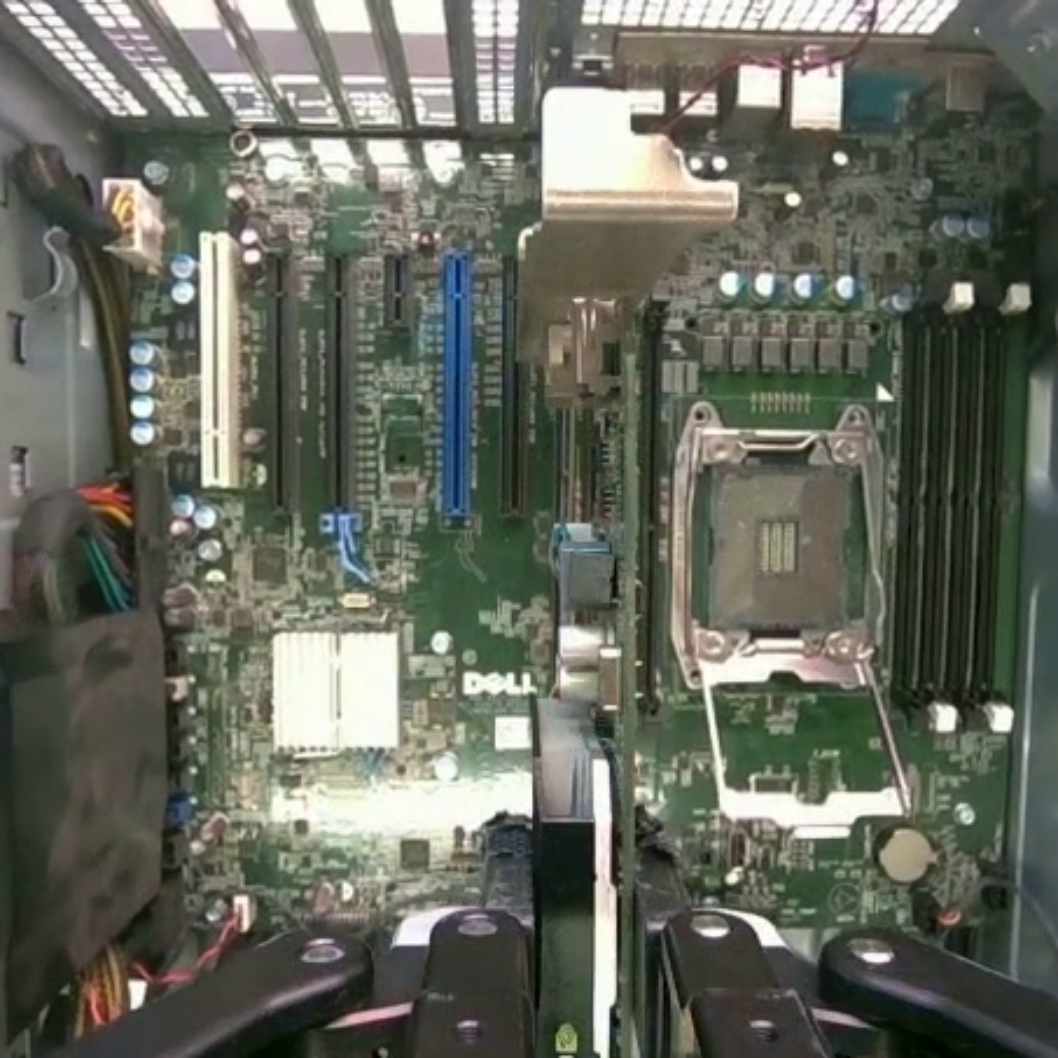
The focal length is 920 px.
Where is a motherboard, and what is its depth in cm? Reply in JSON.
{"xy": [790, 468], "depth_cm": 33.0}
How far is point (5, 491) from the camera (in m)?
0.259
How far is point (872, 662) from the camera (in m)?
0.335
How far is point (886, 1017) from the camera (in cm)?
9.2
